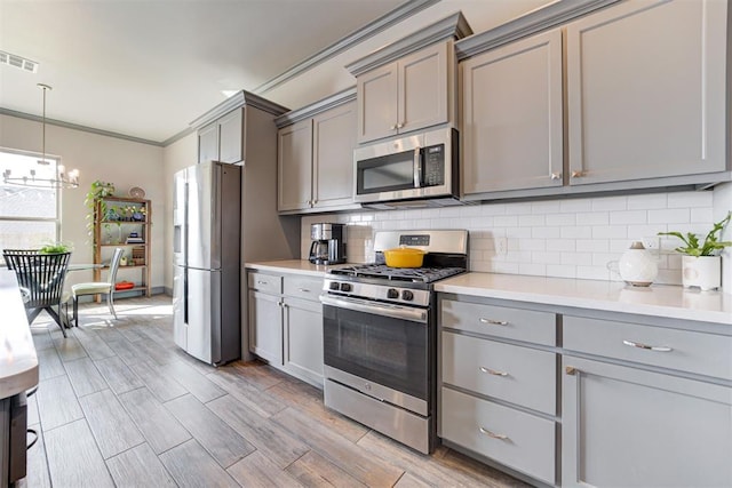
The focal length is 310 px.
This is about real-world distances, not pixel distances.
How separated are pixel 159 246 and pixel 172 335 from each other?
3.08 metres

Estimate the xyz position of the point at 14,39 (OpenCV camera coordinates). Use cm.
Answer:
(-330, -192, 295)

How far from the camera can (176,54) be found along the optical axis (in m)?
3.17

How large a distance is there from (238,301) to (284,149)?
1528 mm

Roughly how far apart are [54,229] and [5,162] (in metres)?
1.06

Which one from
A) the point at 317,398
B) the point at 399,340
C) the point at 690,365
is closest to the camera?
the point at 690,365

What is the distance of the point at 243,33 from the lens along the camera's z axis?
2844 mm

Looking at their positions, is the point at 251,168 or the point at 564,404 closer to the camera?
the point at 564,404

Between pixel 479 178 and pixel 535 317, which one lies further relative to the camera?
pixel 479 178

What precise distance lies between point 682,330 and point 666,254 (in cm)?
71

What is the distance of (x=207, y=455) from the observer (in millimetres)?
1673

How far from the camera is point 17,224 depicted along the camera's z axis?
15.2 ft

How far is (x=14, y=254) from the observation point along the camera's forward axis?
3.31 metres

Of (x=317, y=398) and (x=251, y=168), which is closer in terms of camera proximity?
(x=317, y=398)

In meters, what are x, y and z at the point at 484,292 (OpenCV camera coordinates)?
(0.57, 0.23, 1.51)

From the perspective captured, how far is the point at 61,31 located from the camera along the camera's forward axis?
2.84 metres

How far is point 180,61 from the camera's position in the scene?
3289 millimetres

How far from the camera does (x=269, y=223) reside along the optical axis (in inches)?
122

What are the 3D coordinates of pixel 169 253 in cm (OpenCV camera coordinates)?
(-369, 17, 591)

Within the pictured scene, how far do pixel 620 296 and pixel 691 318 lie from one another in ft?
0.79

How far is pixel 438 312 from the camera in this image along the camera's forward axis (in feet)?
5.50

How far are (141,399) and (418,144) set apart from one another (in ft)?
8.51

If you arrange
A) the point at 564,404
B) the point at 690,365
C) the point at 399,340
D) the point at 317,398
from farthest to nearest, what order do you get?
the point at 317,398, the point at 399,340, the point at 564,404, the point at 690,365
